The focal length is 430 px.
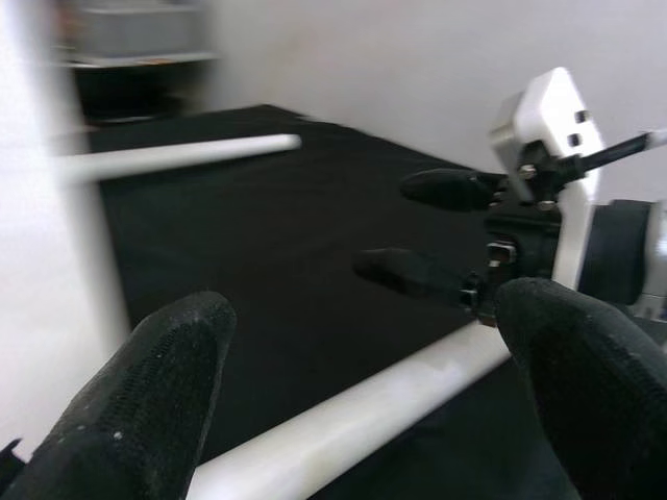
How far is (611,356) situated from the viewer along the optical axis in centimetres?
6.5

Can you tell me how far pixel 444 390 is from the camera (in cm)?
26.4

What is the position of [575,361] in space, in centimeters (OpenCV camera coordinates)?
(4.1, 1.9, 7.2)

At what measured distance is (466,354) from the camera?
0.911 feet

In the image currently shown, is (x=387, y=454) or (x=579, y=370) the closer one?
(x=579, y=370)

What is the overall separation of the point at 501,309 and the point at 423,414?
183 millimetres

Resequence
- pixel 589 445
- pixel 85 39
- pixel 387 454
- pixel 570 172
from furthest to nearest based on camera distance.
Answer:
pixel 85 39, pixel 387 454, pixel 570 172, pixel 589 445

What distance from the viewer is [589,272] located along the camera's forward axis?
19.8 centimetres

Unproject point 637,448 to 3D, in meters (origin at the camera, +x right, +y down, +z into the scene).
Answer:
(0.042, 0.028, 0.060)

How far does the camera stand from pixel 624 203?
0.199m

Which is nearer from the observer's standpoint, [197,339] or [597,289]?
[197,339]

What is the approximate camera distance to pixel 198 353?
0.079 meters

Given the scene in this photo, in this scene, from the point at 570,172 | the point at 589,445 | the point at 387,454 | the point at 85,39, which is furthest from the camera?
the point at 85,39

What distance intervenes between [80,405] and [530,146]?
189mm

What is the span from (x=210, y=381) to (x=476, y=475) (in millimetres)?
204

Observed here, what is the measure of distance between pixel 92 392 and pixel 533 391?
0.080 meters

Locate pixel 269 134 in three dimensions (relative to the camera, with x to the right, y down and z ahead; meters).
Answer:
(-0.132, -0.221, 0.823)

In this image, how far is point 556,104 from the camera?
0.617 feet

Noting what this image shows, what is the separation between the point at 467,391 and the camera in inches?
10.99

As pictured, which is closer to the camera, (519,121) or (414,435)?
(519,121)

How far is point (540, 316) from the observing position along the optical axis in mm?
82

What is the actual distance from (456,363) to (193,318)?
0.226m
